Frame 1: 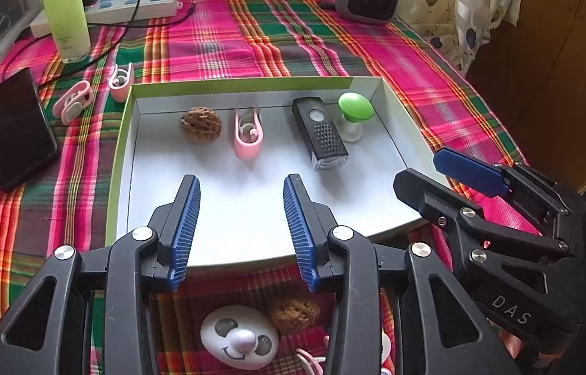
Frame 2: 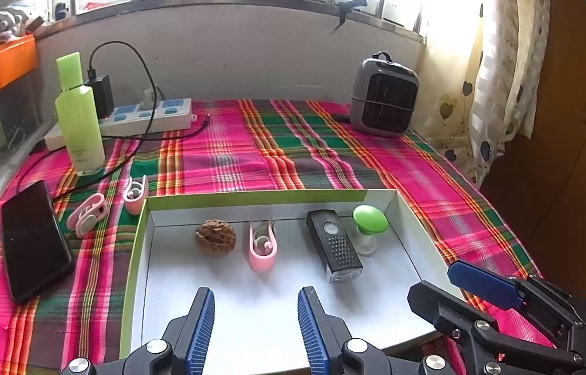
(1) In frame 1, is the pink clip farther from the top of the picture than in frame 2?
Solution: no
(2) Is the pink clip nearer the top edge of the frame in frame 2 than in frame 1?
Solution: no
